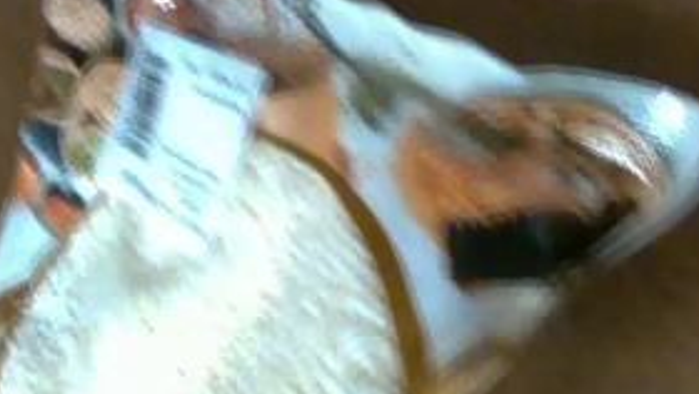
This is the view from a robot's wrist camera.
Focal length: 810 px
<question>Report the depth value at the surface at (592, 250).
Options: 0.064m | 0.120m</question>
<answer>0.120m</answer>
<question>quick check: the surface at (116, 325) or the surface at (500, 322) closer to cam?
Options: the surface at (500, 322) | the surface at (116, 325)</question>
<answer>the surface at (500, 322)</answer>
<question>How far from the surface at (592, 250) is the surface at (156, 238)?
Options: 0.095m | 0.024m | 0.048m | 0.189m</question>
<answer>0.095m</answer>
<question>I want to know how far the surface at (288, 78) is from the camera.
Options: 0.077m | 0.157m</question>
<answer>0.157m</answer>
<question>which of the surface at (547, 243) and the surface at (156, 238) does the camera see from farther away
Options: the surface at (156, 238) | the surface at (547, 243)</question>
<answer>the surface at (156, 238)</answer>
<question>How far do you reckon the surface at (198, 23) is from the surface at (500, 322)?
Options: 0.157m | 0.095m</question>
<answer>0.095m</answer>
